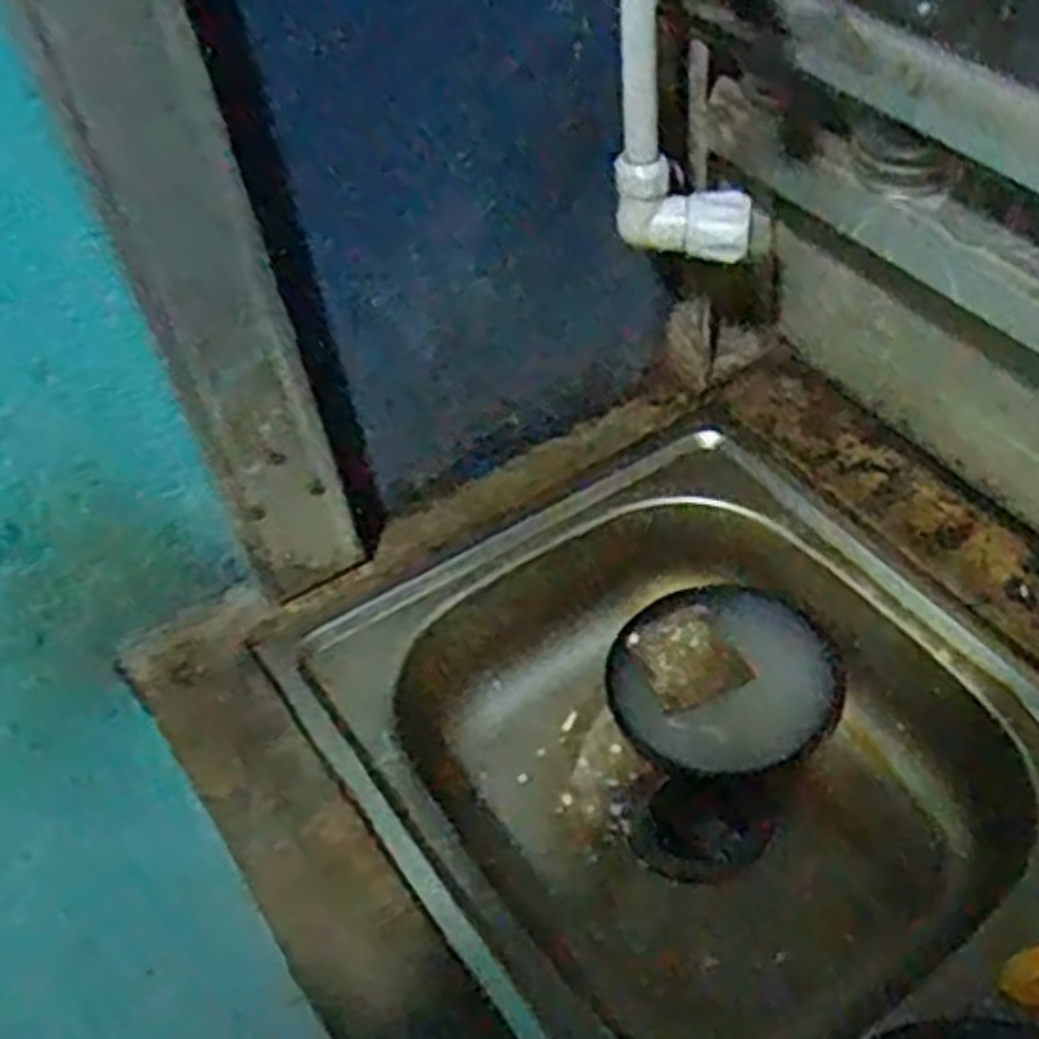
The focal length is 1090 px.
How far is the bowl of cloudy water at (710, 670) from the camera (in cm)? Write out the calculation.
Edges: (604, 683), (846, 683)
Real size ≈ 19.3 cm
Size in the image = 846 - 604 = 242 px
Distance = focal length × real size / size in the image = 1090 × 19.3 / 242 = 86.9 cm
